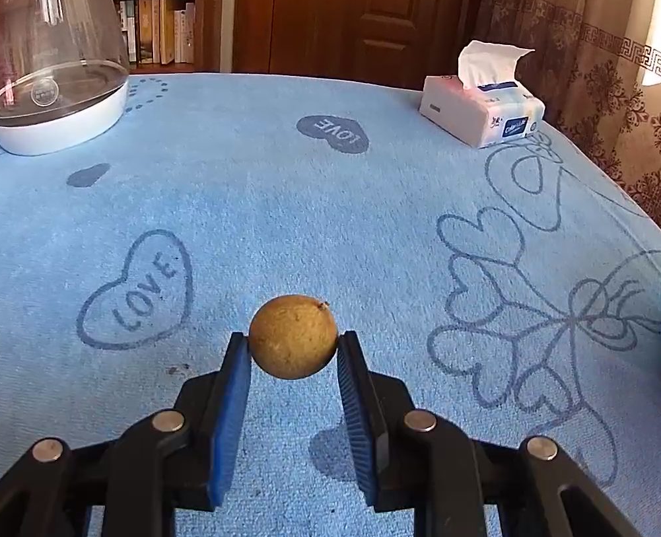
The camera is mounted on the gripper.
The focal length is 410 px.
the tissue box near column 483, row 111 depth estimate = 356 mm
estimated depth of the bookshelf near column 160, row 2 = 906 mm
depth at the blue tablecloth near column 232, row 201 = 253 mm
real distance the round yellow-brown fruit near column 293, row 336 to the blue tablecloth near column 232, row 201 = 163 mm
